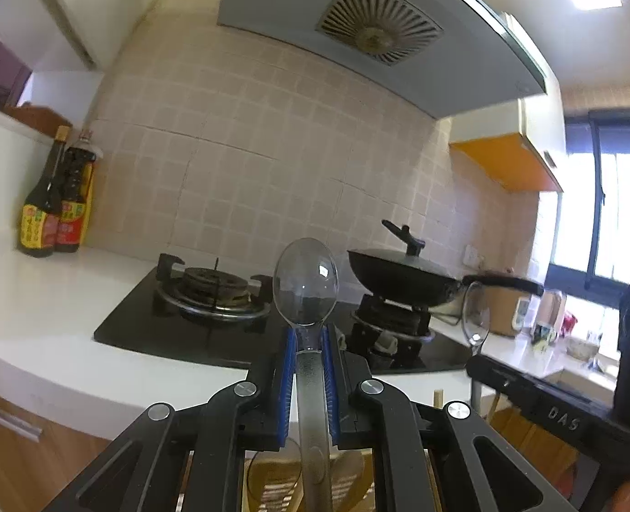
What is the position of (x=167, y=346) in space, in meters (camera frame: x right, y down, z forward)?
(-0.165, 0.100, 0.270)

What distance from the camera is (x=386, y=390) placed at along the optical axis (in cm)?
7.5

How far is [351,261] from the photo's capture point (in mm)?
656

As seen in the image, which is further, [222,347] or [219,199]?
[219,199]

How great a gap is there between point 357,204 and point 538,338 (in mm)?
878

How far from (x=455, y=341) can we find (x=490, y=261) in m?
0.80

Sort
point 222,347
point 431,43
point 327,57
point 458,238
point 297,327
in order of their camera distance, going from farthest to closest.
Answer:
1. point 458,238
2. point 327,57
3. point 431,43
4. point 222,347
5. point 297,327

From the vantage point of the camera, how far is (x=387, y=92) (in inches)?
34.34

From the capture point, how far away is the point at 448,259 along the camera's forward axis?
3.547 ft

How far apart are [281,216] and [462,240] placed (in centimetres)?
79.6

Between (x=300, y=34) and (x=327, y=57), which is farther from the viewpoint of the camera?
(x=327, y=57)

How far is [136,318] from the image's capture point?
0.30m

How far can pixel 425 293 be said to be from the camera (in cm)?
55.0

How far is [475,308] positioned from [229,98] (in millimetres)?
799

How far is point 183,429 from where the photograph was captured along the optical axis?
60 mm

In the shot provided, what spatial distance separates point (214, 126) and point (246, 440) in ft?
2.62

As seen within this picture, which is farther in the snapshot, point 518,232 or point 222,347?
point 518,232

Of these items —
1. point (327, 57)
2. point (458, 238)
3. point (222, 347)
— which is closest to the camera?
point (222, 347)

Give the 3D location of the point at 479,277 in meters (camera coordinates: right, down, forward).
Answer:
(0.318, 0.039, 0.476)

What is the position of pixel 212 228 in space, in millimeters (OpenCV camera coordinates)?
(-282, -77, 733)

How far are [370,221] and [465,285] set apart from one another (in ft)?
1.51

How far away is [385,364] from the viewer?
387 millimetres

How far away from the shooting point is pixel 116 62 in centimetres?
52.8
